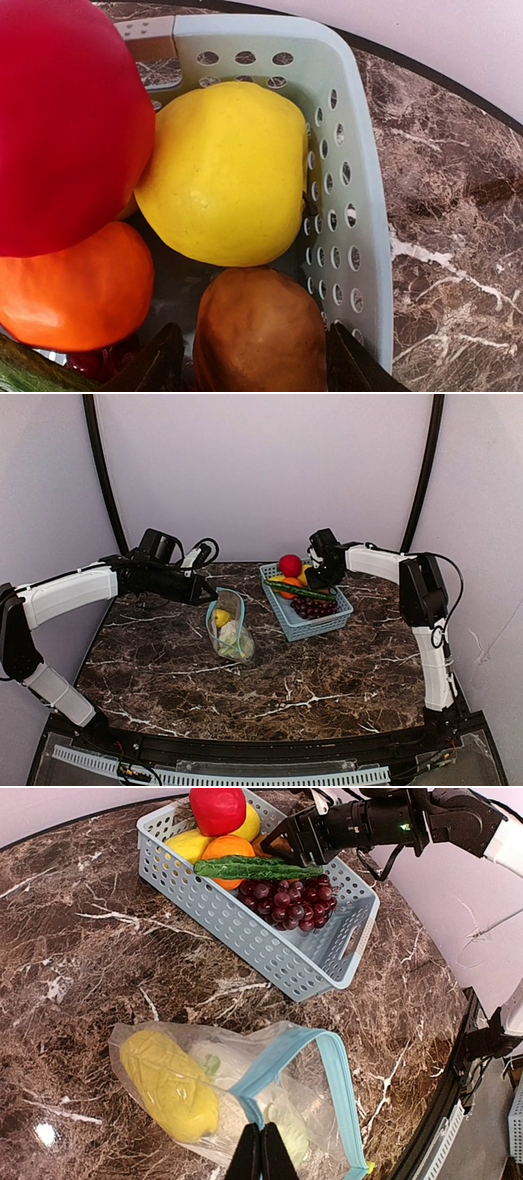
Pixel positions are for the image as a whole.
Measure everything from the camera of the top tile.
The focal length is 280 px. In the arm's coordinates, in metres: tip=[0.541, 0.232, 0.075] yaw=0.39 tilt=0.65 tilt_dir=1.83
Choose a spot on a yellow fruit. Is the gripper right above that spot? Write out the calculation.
Yellow fruit: pixel (225, 174)
Going straight down, the gripper lands at: (254, 338)
Error right in the image ≈ -0.011 m
Error up in the image ≈ 0.055 m
Image right, in the arm's axes = (cos(yaw), sin(yaw)) = (cos(0.39), sin(0.39)) = (0.925, 0.380)
Image up, in the arm's axes = (-sin(yaw), cos(yaw)) = (-0.380, 0.925)
Move = error right × image right + error up × image up = -0.011 × (0.925, 0.380) + 0.055 × (-0.380, 0.925) = (-0.031, 0.047) m
Goal = tip + move = (0.541, 0.232) + (-0.031, 0.047) = (0.510, 0.279) m
Distance to move = √((-0.031)² + 0.047²) = 0.056 m
Lined up (within 0.02 m)? 0.056 ≥ 0.02, so no
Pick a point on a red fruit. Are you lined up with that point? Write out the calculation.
Red fruit: pixel (65, 123)
Going straight down, the gripper lands at: (254, 338)
Error right in the image ≈ -0.045 m
Error up in the image ≈ 0.056 m
Image right, in the arm's axes = (cos(yaw), sin(yaw)) = (cos(0.39), sin(0.39)) = (0.925, 0.380)
Image up, in the arm's axes = (-sin(yaw), cos(yaw)) = (-0.380, 0.925)
Move = error right × image right + error up × image up = -0.045 × (0.925, 0.380) + 0.056 × (-0.380, 0.925) = (-0.063, 0.035) m
Goal = tip + move = (0.541, 0.232) + (-0.063, 0.035) = (0.478, 0.267) m
Distance to move = √((-0.063)² + 0.035²) = 0.072 m
Lined up (within 0.02 m)? 0.072 ≥ 0.02, so no
